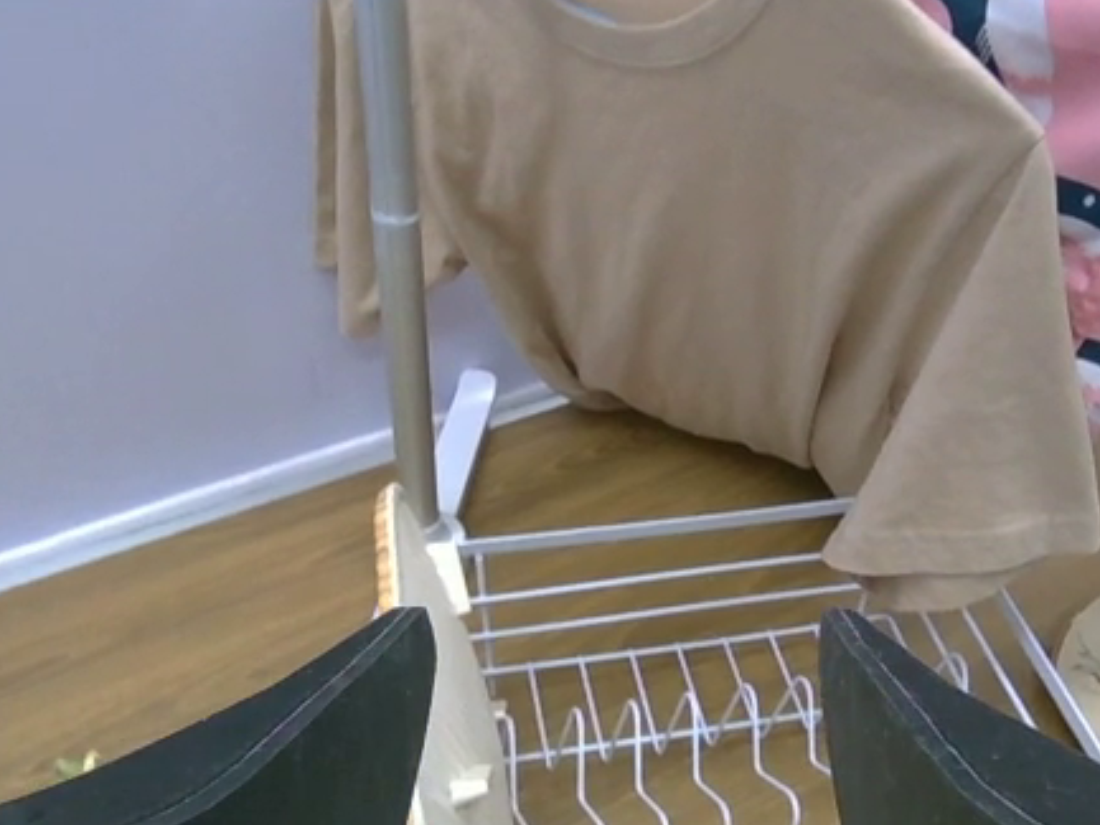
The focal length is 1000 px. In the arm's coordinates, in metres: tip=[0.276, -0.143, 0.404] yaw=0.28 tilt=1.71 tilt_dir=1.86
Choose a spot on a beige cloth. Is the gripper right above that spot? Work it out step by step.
Beige cloth: pixel (699, 184)
Spot straight below the gripper: below the image
Gap right in the image ≈ 0.033 m
Gap up in the image ≈ 0.385 m
Image right, in the arm's axes = (cos(yaw), sin(yaw)) = (cos(0.28), sin(0.28)) = (0.961, 0.276)
Image up, in the arm's axes = (-sin(yaw), cos(yaw)) = (-0.276, 0.961)
Move = gap right · image right + gap up · image up = 0.033 · (0.961, 0.276) + 0.385 · (-0.276, 0.961) = (-0.075, 0.379) m
New position = tip + move = (0.276, -0.143) + (-0.075, 0.379) = (0.201, 0.236) m
Distance to move = √((-0.075)² + 0.379²) = 0.386 m
Lined up (within 0.02 m)? 0.386 ≥ 0.02, so no
